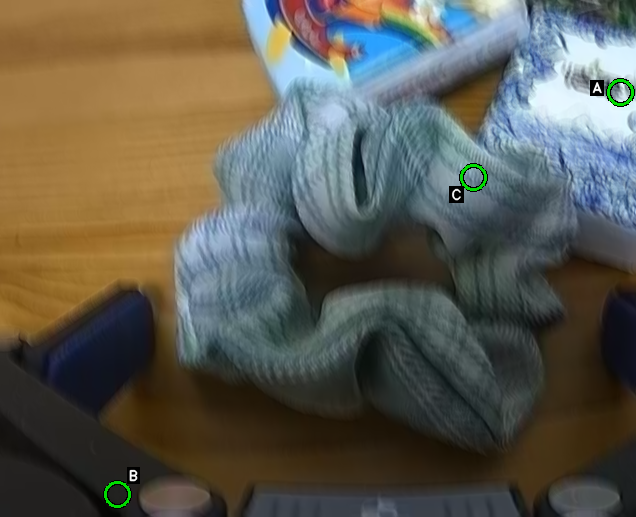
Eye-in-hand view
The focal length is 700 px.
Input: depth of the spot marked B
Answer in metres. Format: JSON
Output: {"estimate_m": 0.068}
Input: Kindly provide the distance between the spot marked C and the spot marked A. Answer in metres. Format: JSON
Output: {"estimate_m": 0.070}
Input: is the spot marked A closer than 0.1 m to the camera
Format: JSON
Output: {"estimate": false}
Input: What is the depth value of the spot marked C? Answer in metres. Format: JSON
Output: {"estimate_m": 0.116}
